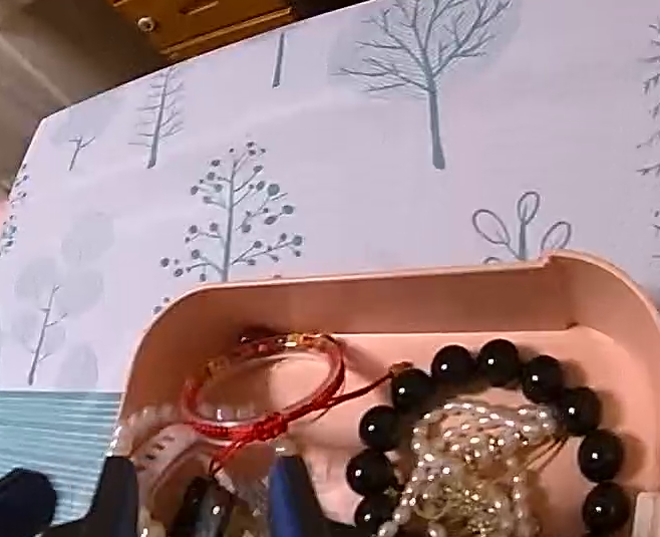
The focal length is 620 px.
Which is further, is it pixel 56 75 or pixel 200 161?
pixel 56 75

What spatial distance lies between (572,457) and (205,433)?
0.390 ft

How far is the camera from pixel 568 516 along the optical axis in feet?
0.538

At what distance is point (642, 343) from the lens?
0.158 metres

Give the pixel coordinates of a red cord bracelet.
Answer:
(271, 386)

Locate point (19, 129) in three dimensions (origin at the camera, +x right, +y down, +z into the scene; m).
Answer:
(-0.735, -0.350, 1.321)

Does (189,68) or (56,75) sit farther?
(56,75)

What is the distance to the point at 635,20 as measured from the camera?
231 mm

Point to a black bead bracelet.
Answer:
(502,371)

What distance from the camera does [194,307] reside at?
8.60 inches

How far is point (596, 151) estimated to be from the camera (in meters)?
0.217

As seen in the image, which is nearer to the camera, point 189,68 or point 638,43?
point 638,43

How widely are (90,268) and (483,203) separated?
0.705 ft

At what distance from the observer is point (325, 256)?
9.99 inches

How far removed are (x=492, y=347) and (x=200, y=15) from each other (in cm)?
110.2

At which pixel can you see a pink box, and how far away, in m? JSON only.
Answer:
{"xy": [401, 281], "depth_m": 0.182}

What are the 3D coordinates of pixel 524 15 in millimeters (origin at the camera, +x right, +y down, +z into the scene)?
(95, -117, 260)

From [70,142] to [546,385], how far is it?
351 millimetres

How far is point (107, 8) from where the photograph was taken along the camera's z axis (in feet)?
3.876

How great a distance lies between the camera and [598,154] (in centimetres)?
21.6
